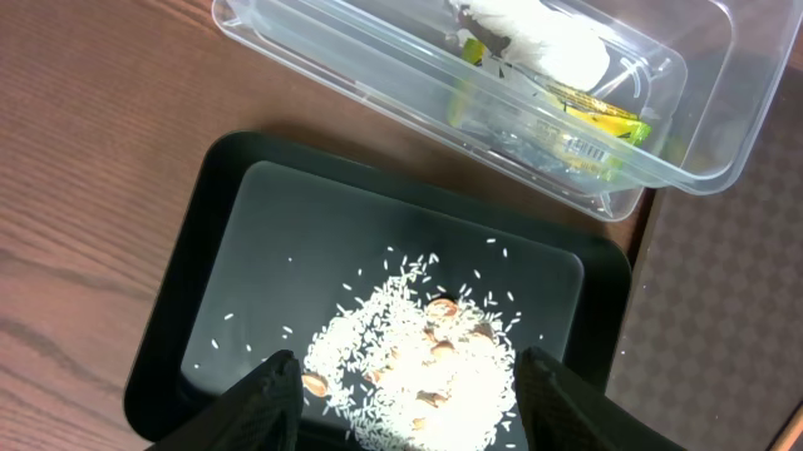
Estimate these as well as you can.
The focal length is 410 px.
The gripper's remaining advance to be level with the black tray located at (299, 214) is 183 mm.
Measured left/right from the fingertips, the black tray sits 72 mm to the left.
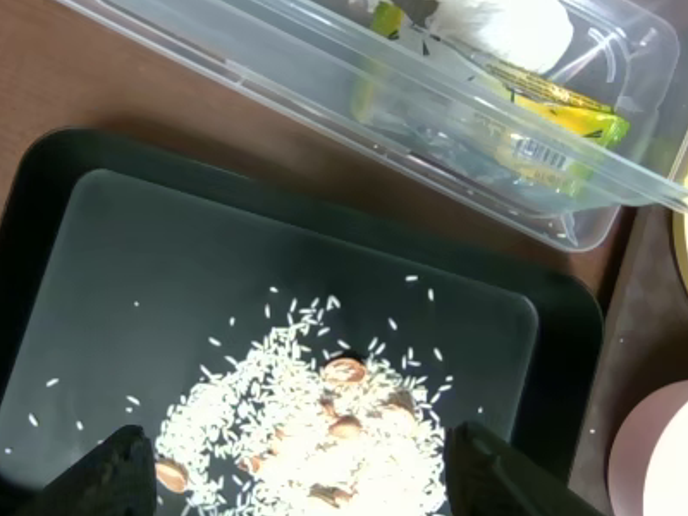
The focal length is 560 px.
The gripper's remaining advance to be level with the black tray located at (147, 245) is 182 mm.
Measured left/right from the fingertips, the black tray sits 73 mm to the left.
